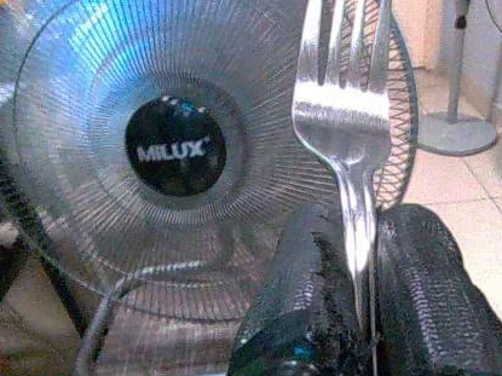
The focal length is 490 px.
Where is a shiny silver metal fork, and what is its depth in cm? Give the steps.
Location: (339, 114)
Opposite edges: (302, 142), (389, 143)
Size in pixels = sqrt((389 - 302)^2 + (143 - 142)^2) = 87 px
True size: about 2.2 cm
Depth = focal length * true size / size in pixels = 490 * 2.2 / 87 = 12.4 cm
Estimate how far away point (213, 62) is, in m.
0.36
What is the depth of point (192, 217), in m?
0.42
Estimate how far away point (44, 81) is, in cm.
38.0
